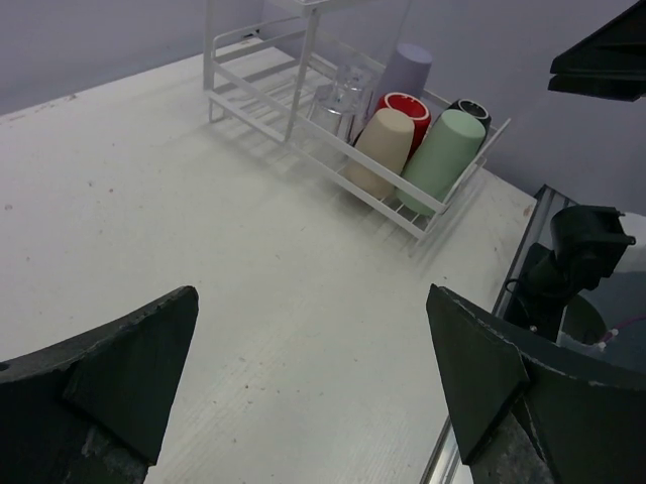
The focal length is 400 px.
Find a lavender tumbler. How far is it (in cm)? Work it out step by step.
Location: (407, 71)
Opposite edges: (383, 75), (423, 89)
Size in the image = √((423 − 383)² + (89 − 75)²) = 42 px
Real size ≈ 6.7 cm
Distance = focal length × real size ÷ size in the image = 400 × 6.7 ÷ 42 = 63.8 cm
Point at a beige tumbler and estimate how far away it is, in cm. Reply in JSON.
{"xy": [385, 141], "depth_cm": 50.4}
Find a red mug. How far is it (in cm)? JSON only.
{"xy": [400, 101], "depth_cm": 58.3}
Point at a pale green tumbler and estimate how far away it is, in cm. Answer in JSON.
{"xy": [451, 143], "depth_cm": 49.2}
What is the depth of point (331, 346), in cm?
44.6
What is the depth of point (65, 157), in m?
0.52
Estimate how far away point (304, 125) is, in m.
0.54
